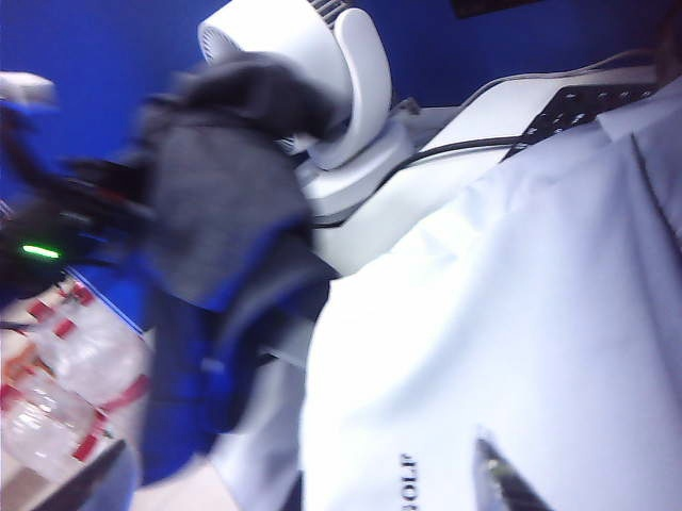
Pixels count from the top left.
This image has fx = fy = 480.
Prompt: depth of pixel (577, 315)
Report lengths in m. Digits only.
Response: 0.207

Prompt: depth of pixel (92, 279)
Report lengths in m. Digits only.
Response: 0.603

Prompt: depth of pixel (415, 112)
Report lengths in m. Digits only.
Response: 0.788

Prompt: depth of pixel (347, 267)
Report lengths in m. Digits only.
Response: 0.524

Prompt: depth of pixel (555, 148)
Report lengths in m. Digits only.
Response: 0.302

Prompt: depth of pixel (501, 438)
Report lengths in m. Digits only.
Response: 0.203

